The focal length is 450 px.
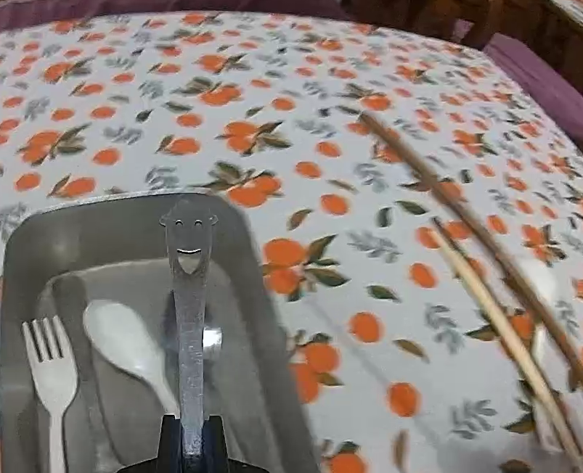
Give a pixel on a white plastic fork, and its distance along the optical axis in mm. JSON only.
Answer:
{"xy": [51, 376], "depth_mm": 191}

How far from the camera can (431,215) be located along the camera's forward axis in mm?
352

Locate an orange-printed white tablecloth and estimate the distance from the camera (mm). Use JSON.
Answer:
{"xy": [120, 114], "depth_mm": 361}

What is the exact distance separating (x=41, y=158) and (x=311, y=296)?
23.1 cm

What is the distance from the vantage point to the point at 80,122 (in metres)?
0.347

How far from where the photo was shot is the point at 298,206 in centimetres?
32.1

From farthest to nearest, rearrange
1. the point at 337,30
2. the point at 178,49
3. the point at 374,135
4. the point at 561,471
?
the point at 337,30 > the point at 178,49 > the point at 374,135 > the point at 561,471

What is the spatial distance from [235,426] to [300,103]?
0.315 m

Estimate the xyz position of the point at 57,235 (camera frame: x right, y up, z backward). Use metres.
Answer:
(-0.124, 0.004, -0.217)

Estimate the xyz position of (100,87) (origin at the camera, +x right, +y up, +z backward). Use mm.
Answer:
(-175, 152, -389)

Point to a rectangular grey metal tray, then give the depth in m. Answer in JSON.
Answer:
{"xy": [19, 289], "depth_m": 0.192}

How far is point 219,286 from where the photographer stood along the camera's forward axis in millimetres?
258

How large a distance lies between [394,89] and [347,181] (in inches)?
8.18

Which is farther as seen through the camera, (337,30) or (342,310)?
(337,30)

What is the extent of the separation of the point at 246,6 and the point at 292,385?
3.125ft

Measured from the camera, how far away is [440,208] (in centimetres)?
36.1

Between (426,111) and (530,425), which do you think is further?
(426,111)

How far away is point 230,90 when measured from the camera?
1.368 feet

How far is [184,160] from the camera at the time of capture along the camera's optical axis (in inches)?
13.05

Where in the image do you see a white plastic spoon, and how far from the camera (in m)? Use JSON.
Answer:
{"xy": [124, 350], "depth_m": 0.202}

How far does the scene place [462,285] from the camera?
12.16 inches
